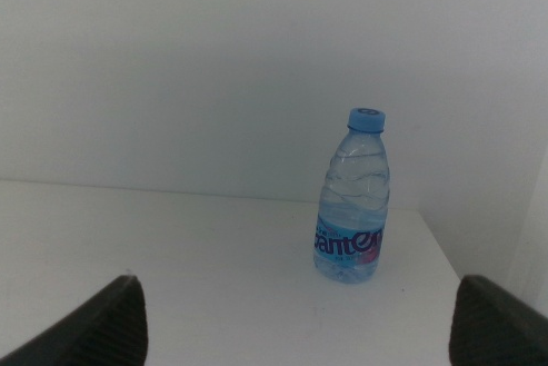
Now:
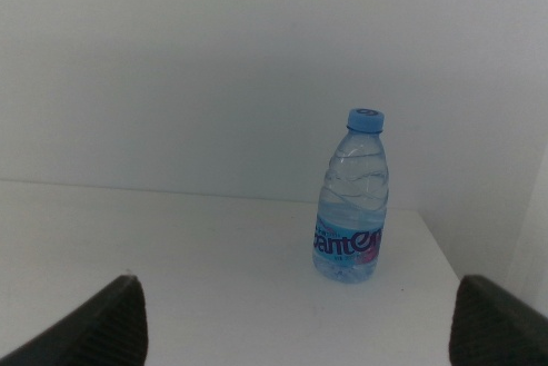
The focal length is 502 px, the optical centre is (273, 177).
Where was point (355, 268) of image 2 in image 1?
[355, 268]
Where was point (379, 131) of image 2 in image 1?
[380, 131]
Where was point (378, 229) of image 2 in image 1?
[379, 229]
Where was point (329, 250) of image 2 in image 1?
[330, 251]
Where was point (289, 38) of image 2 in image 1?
[290, 37]
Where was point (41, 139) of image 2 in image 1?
[41, 139]
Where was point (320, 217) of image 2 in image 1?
[321, 217]
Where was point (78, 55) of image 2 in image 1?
[78, 54]
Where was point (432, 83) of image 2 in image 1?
[433, 83]
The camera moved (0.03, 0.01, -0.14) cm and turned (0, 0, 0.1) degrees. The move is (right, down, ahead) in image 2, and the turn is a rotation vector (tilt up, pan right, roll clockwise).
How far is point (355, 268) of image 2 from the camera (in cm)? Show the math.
Match in image 1: (355, 268)
Lens distortion: small
Corrected for the turn = (355, 268) rotated by (0, 0, -0.1) degrees = (355, 268)
Shift in x = 355 − 355 = 0 px, too small to triangulate
Depth ≈ 47.2 cm
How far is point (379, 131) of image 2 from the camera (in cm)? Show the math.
Match in image 1: (380, 131)
Lens distortion: small
Corrected for the turn = (380, 131) rotated by (0, 0, -0.1) degrees = (380, 131)
Shift in x = 380 − 379 = 1 px, too small to triangulate
Depth ≈ 42.0 cm
